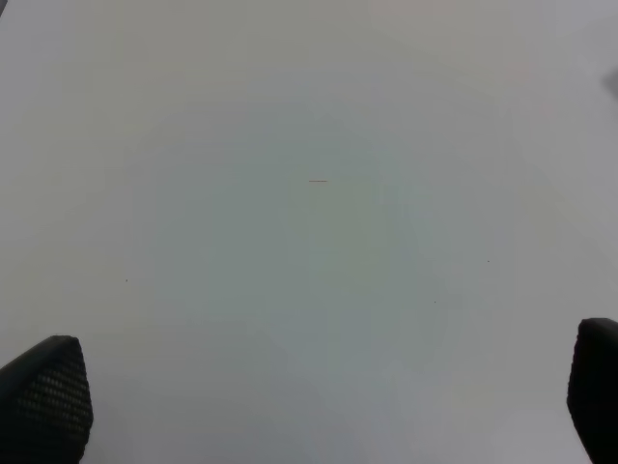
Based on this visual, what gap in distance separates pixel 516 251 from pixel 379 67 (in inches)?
8.22

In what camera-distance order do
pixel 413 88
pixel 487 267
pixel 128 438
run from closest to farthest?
pixel 128 438
pixel 487 267
pixel 413 88

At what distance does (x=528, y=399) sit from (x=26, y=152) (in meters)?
0.396

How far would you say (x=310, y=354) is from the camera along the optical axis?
376mm

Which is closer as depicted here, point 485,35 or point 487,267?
point 487,267

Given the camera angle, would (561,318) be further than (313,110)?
No

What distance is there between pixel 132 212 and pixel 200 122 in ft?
0.323

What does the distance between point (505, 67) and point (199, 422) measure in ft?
1.317

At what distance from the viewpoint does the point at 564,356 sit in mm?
384

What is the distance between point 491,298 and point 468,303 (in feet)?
0.054

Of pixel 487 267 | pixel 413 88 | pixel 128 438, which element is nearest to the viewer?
pixel 128 438

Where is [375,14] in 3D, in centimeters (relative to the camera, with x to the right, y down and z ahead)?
(6.0, -20.8, 56.6)

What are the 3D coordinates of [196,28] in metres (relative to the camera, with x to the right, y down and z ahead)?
(-0.105, -0.186, 0.540)

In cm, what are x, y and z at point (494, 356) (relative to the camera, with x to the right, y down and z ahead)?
(11.8, 7.9, 38.2)

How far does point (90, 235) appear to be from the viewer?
0.415 meters

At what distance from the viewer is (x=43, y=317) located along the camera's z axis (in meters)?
0.380

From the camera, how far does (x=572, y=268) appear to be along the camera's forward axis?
16.59 inches

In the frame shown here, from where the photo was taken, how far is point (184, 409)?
13.92 inches

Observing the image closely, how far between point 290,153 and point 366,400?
20.2 centimetres

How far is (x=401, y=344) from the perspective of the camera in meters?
0.383

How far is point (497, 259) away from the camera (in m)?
0.422

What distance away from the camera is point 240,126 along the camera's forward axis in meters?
0.479

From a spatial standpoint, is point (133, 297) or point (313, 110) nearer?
point (133, 297)
